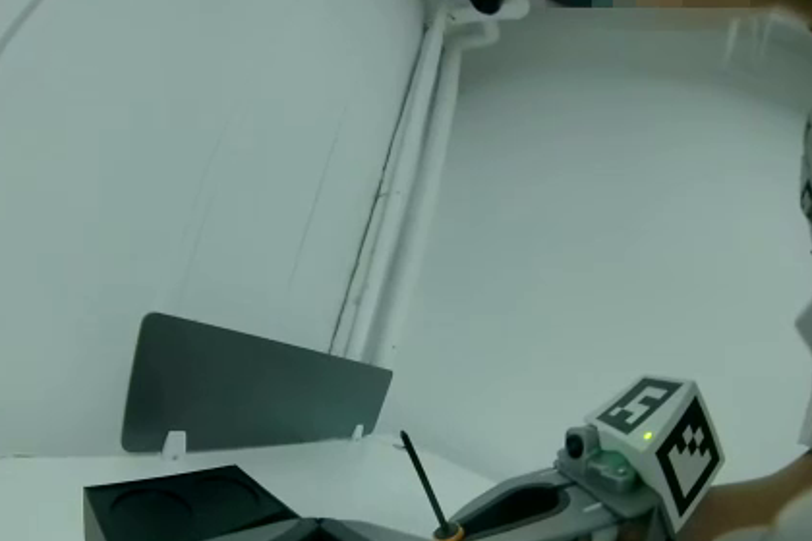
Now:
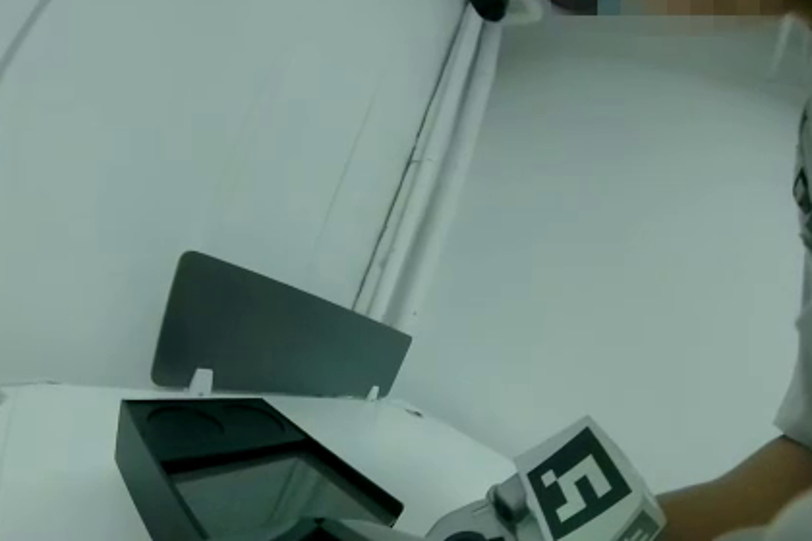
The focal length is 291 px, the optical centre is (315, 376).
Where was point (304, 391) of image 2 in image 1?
[285, 439]
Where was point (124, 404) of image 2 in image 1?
[87, 492]
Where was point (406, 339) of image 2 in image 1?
[387, 374]
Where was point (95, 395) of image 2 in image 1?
[65, 467]
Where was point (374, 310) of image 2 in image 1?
[351, 349]
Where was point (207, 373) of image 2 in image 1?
[180, 436]
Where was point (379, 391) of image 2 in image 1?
[364, 429]
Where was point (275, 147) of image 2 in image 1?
[238, 193]
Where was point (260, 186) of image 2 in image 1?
[224, 234]
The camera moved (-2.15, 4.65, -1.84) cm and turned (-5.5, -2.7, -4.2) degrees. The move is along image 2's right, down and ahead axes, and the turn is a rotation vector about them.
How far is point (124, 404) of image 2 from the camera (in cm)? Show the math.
In image 1: (87, 492)
Lens distortion: too large to triangulate
Depth by eye: about 27.1 cm
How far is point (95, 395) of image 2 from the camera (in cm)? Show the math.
In image 1: (65, 467)
Lens distortion: too large to triangulate
Depth by eye: about 40.1 cm
